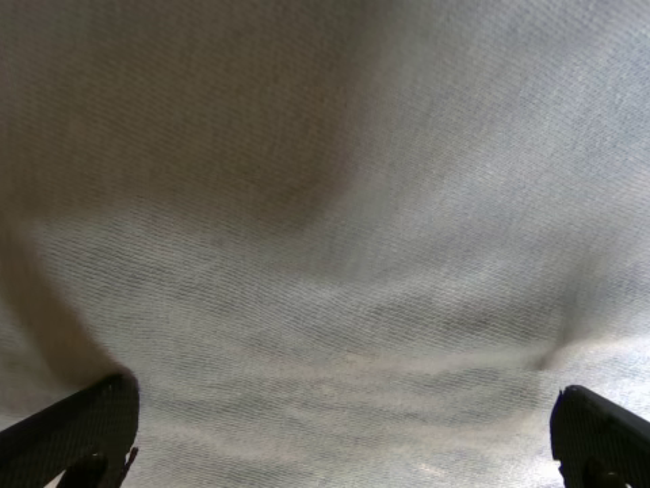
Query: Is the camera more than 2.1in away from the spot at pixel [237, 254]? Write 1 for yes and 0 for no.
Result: 1
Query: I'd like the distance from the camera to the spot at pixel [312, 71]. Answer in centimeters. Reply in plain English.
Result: The spot at pixel [312, 71] lies at roughly 6.9cm from the camera.
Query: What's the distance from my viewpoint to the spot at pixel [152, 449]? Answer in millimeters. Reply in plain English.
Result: Measured from the camera, the spot at pixel [152, 449] is 112mm away.
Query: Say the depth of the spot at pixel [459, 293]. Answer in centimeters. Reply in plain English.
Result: The camera is separated from the spot at pixel [459, 293] by 9.1cm.
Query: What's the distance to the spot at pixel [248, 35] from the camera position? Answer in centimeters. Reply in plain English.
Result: Along the camera's viewing axis, the spot at pixel [248, 35] is 6.6cm out.
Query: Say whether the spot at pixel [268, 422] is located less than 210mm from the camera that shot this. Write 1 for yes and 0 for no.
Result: 1
